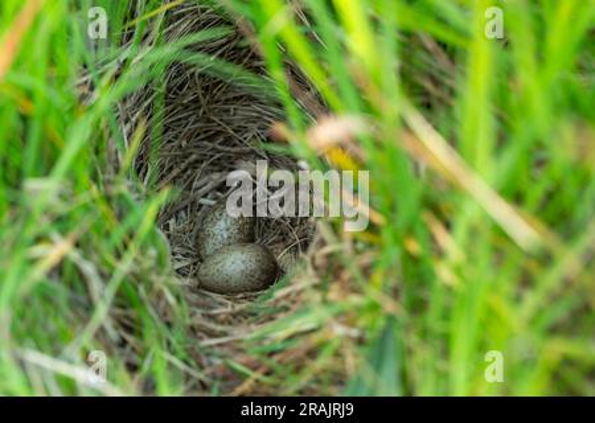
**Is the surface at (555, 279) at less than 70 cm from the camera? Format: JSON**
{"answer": true}

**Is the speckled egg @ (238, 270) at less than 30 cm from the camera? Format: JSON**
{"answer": false}

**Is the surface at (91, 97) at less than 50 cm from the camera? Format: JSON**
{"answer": true}

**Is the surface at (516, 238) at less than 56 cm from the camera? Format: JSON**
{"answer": true}

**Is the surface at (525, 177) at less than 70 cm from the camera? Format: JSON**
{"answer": true}

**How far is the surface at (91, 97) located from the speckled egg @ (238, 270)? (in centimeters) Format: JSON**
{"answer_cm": 9.4}

